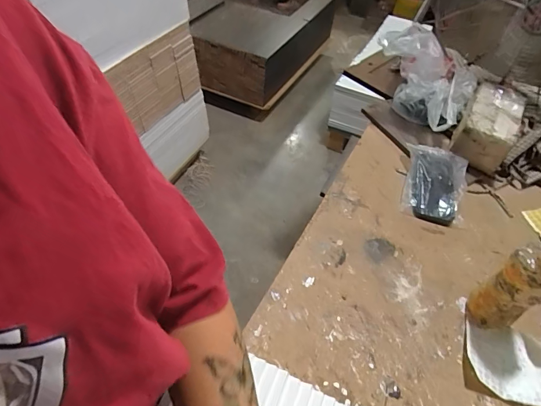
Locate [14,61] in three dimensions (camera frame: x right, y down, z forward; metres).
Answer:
(-0.101, -0.056, 0.146)

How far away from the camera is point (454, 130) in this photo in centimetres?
92.3

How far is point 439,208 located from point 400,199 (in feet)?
0.27

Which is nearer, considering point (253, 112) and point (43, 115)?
point (43, 115)

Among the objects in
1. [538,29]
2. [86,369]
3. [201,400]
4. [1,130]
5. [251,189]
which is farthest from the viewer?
[251,189]

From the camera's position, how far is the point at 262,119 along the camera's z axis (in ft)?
8.22

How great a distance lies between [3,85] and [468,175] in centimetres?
90.3

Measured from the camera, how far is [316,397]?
394 millimetres

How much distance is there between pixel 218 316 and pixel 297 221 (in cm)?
157.5

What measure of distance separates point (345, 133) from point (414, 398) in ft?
6.00

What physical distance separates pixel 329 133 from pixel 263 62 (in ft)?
1.91

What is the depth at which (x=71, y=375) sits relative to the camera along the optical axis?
154 millimetres

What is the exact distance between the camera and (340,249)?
2.218 ft

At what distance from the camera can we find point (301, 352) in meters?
0.54

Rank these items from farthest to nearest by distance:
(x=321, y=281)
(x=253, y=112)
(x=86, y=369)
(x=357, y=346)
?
(x=253, y=112)
(x=321, y=281)
(x=357, y=346)
(x=86, y=369)

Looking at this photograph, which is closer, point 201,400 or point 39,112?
point 39,112

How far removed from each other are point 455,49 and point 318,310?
109.3cm

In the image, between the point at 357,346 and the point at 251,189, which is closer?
the point at 357,346

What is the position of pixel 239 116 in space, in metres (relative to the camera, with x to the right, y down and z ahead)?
(-0.212, -0.593, 2.533)

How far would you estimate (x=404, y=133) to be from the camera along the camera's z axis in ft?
3.09

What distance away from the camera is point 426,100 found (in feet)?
2.93

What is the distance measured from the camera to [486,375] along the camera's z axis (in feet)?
1.84

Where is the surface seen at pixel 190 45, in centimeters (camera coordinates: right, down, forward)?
(-36.1, -71.3, 167.7)
